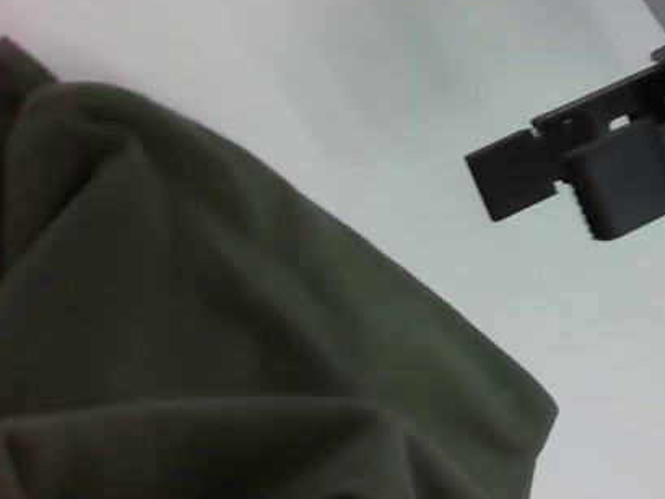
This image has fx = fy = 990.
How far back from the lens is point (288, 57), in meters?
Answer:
0.368 meters
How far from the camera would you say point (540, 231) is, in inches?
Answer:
16.7 inches
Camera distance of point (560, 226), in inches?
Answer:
17.0 inches
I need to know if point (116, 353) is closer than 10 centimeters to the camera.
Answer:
nope
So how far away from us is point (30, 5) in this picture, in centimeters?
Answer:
30.7 centimeters
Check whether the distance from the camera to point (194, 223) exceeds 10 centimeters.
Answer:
yep
